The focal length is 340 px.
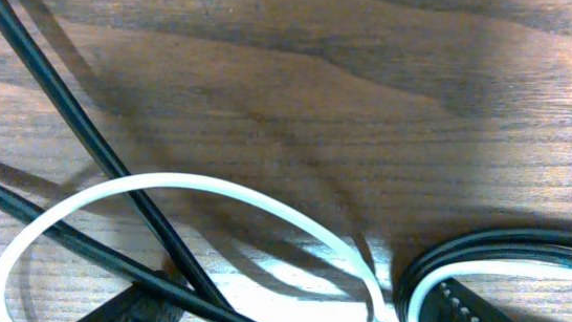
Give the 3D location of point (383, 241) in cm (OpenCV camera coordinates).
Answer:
(2.7, 2.2, 9.1)

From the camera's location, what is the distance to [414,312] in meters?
0.092

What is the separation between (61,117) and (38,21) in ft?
0.071

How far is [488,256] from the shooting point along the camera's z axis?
0.091 m

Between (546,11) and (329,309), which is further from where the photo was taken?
(329,309)

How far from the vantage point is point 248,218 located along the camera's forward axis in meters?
0.090

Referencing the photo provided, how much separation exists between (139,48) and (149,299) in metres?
0.060

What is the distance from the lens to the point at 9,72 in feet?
0.266

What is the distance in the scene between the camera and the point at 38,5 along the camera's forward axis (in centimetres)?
7.7

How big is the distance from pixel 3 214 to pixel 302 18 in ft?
0.301

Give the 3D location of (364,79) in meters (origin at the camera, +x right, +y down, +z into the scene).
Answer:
(0.018, -0.019, 0.080)

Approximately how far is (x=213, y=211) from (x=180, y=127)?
23 mm

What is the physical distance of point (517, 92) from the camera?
8.1 centimetres

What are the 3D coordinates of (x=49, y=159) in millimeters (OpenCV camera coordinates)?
(-60, 0, 87)

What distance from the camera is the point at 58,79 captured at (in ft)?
0.266

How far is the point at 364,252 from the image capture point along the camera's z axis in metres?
0.092

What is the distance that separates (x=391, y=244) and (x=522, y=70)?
53mm

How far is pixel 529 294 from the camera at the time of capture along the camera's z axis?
95 mm

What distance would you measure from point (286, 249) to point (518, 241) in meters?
0.063
